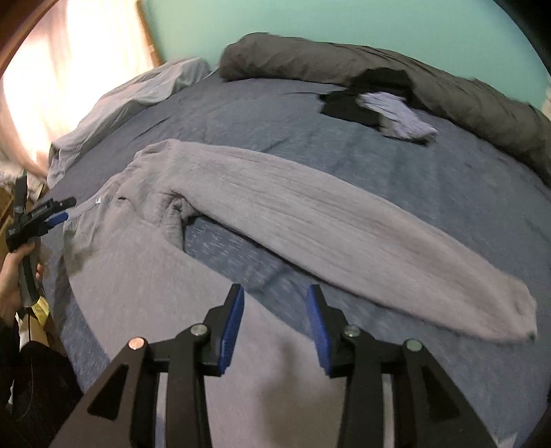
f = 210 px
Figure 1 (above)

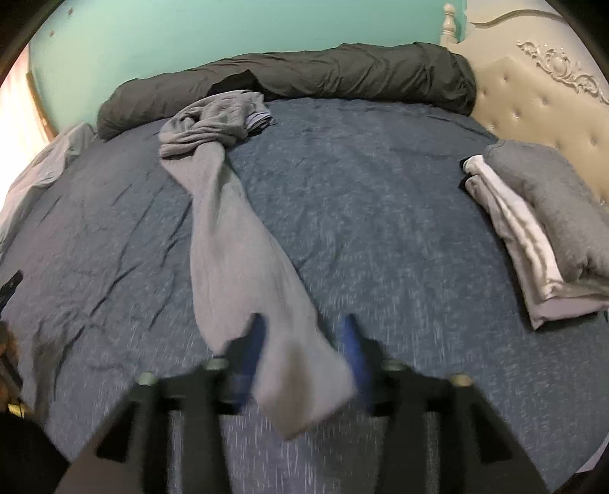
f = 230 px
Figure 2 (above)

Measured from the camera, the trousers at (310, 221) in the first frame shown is 281mm away.
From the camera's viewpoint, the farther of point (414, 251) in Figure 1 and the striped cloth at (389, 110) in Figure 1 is the striped cloth at (389, 110) in Figure 1.
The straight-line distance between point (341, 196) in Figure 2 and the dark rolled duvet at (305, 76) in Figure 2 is 621mm.
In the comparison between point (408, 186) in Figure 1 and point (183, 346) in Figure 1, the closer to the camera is point (183, 346) in Figure 1.
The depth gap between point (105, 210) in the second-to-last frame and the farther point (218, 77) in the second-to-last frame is 586mm.
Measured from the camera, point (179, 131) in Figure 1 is 550mm away.
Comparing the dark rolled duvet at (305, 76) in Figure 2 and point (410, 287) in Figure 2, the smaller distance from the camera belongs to point (410, 287) in Figure 2.
